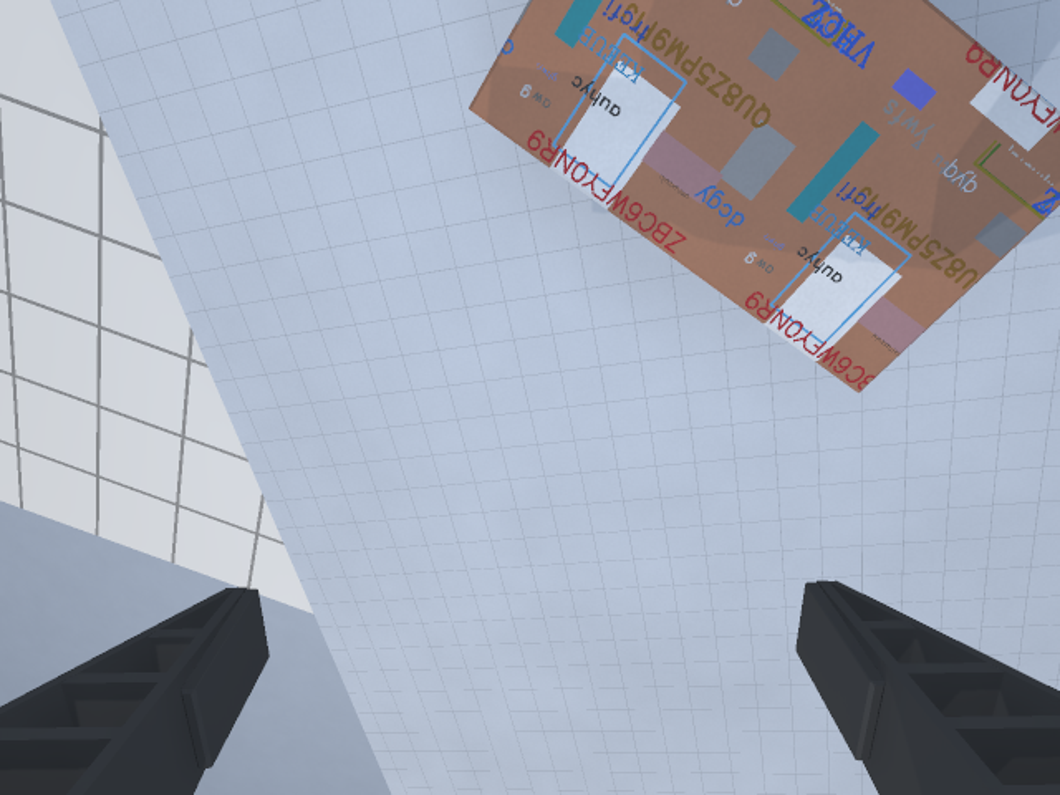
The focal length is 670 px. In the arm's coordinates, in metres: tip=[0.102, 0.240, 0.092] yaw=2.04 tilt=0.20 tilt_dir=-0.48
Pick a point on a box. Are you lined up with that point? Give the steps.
Box: at (790, 153)
Going straight down, the gripper lands at: (582, 380)
Offset right in the picture ≈ 0.042 m
Offset up in the picture ≈ 0.072 m
Picture right, in the arm's axes = (cos(yaw), sin(yaw)) = (cos(2.04), sin(2.04)) = (-0.452, 0.892)
Picture up, in the arm's axes = (-sin(yaw), cos(yaw)) = (-0.892, -0.452)
Move = offset right × picture right + offset up × picture up = 0.042 × (-0.452, 0.892) + 0.072 × (-0.892, -0.452) = (-0.083, 0.005) m
Goal = tip + move = (0.102, 0.240) + (-0.083, 0.005) = (0.019, 0.245) m
Length of the move = √((-0.083)² + 0.005²) = 0.083 m
Lined up (within 0.02 m)? 0.083 ≥ 0.02, so no
